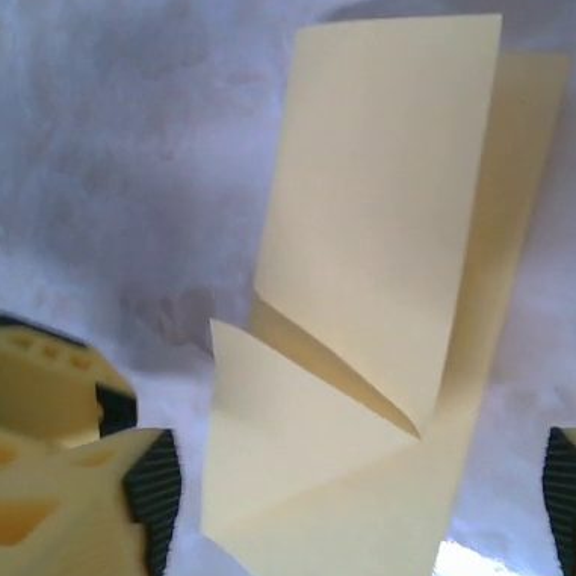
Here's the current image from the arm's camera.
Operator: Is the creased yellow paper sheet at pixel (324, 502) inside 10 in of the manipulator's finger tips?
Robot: Yep.
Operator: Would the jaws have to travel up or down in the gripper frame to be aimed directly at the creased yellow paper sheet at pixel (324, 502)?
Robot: Down.
